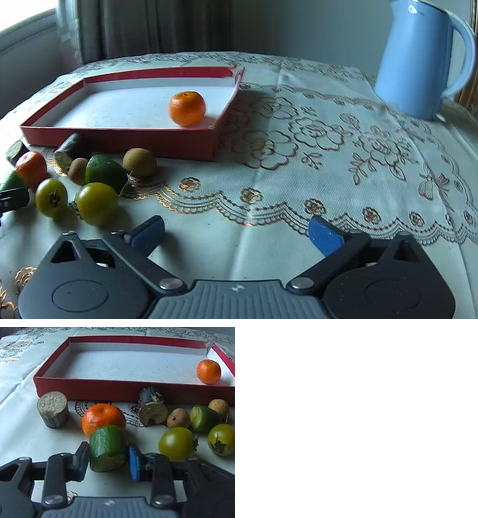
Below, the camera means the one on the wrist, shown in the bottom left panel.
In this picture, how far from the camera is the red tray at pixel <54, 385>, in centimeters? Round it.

23 cm

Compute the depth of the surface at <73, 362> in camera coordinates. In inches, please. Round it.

13 in

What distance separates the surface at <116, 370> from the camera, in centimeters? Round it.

31 cm

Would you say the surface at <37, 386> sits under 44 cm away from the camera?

yes

